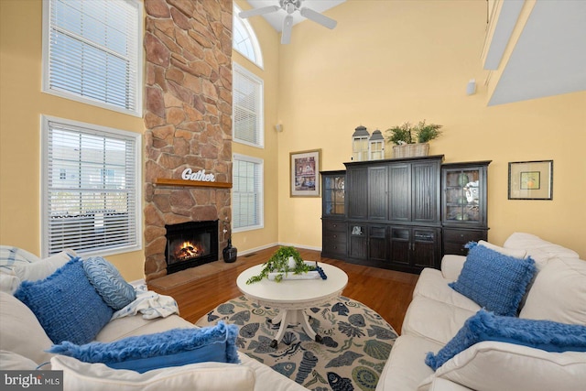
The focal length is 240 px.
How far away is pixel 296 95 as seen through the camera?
5.78 metres

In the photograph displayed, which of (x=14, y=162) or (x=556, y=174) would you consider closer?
(x=14, y=162)

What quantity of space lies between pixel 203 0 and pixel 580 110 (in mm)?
6065

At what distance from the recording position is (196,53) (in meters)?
4.12

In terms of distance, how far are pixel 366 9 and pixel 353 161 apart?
10.5 feet

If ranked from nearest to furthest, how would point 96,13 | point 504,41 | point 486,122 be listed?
1. point 504,41
2. point 96,13
3. point 486,122

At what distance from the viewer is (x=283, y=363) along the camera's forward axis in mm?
1790

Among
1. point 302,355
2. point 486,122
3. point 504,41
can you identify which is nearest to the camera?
point 302,355

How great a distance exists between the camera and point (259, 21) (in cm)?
549

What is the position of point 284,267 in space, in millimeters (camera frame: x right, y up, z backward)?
(-83, -690, -2242)

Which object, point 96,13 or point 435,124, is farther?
point 435,124

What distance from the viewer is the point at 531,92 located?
124 inches

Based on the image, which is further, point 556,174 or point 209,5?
point 209,5

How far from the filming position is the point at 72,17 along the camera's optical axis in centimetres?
285

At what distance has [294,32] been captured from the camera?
575cm

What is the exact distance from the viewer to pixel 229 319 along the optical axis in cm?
244

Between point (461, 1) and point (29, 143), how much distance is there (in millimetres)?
6382

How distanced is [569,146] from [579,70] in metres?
1.19

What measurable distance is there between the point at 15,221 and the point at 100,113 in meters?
1.51

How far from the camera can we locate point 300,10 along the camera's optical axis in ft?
10.5

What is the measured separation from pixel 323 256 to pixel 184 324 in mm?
3500

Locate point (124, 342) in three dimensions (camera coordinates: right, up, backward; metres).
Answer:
(-0.50, -0.44, -0.70)

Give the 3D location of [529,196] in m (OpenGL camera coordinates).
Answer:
(3.49, -0.01, -3.47)
